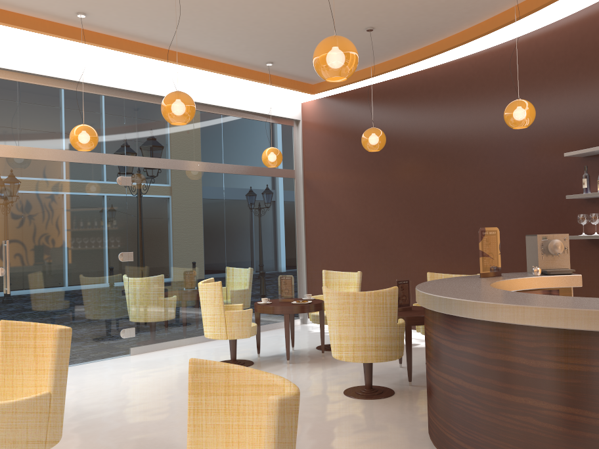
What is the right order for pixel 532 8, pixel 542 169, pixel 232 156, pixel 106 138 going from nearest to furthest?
pixel 532 8 → pixel 542 169 → pixel 106 138 → pixel 232 156

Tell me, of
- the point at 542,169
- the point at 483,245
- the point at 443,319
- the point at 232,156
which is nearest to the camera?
the point at 443,319

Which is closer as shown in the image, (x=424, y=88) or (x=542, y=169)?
(x=542, y=169)

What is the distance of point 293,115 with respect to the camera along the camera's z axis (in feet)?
32.4

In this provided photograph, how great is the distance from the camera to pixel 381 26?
704cm

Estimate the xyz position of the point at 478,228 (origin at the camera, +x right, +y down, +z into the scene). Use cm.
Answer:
(231, 6, 754)

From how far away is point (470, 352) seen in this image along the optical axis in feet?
10.9

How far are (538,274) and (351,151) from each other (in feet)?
15.9

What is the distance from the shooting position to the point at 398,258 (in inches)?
339

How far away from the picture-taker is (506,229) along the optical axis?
718 cm

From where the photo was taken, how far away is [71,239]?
23.4 feet

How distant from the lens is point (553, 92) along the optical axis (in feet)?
21.5

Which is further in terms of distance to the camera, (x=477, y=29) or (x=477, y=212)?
(x=477, y=212)

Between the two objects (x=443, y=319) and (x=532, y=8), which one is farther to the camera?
(x=532, y=8)

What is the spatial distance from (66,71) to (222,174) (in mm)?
2692

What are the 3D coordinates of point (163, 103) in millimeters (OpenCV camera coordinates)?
(-1163, -1034, 4956)

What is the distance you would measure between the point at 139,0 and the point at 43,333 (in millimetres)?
3866

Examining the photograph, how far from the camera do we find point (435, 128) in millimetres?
8093

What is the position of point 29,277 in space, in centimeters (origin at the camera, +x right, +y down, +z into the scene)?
(-314, 61, 674)

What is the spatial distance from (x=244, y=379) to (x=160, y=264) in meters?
6.07

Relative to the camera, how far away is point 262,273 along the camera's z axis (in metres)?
9.35

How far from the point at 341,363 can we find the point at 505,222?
2.65m

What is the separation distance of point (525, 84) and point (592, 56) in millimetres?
923
